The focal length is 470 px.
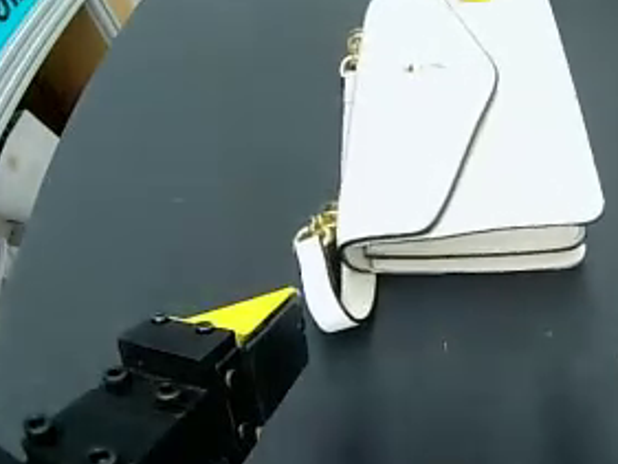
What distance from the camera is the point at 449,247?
23.0 centimetres

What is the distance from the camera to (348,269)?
0.898ft

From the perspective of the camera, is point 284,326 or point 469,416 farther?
point 469,416

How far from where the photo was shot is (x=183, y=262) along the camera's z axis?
1.087 feet

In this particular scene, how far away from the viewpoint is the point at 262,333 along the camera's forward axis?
98mm

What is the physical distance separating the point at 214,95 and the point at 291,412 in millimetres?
276

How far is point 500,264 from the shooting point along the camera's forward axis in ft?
0.778

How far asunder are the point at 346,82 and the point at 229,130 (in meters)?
0.105

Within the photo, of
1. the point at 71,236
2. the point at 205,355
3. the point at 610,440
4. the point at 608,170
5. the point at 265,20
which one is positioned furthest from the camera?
the point at 265,20

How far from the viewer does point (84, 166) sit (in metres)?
0.426

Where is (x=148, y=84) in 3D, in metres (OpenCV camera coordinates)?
(-0.176, -0.140, 0.452)

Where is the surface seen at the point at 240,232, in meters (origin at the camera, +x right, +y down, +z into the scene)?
(-0.048, 0.001, 0.327)

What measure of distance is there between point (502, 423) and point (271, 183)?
219 millimetres

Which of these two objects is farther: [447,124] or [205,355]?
[447,124]

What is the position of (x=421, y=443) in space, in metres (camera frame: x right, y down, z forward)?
(0.051, 0.115, 0.228)

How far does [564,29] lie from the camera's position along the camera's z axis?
31.9 centimetres

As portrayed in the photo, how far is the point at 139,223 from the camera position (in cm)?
36.4

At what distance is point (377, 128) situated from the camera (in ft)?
0.869

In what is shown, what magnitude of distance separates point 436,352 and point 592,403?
90mm

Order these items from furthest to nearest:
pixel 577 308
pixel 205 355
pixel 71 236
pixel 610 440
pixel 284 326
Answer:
pixel 71 236
pixel 577 308
pixel 610 440
pixel 284 326
pixel 205 355

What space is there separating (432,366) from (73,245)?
314 millimetres

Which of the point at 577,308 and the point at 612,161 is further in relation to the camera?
the point at 612,161

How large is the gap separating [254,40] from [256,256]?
23.0cm
